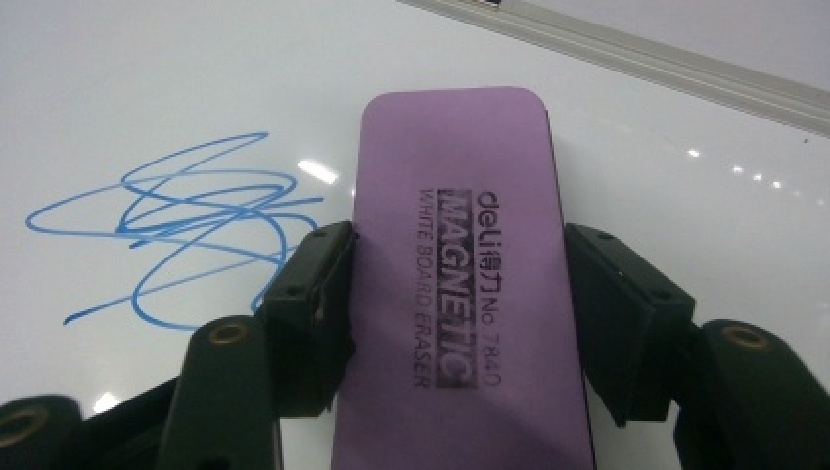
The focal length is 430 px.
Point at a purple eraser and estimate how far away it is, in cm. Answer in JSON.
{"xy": [462, 396], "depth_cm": 7.9}
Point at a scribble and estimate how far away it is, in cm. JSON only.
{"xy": [177, 216], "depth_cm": 14.1}
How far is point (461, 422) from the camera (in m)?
0.078
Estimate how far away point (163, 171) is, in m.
0.149
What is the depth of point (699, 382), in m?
0.062
